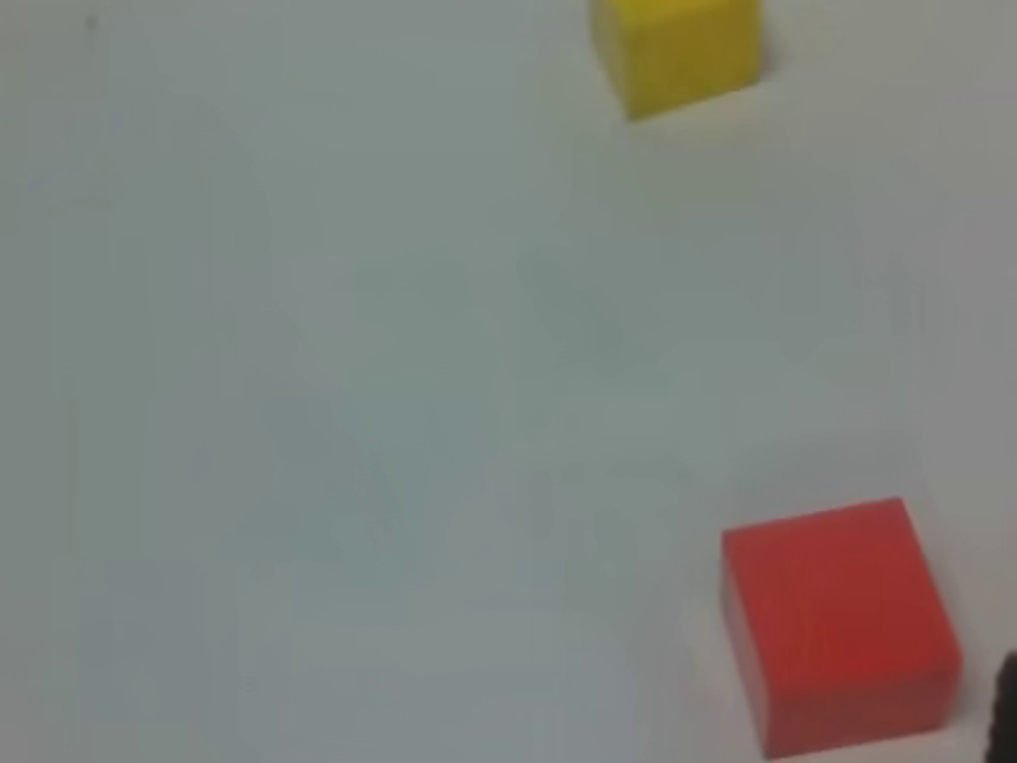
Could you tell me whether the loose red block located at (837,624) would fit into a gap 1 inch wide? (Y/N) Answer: N.
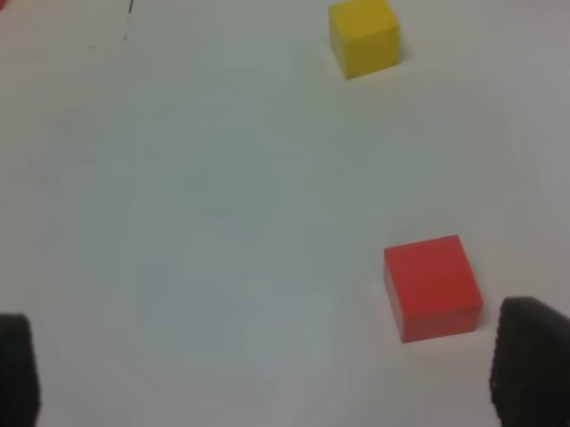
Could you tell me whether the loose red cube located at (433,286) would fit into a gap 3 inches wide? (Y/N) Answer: Y.
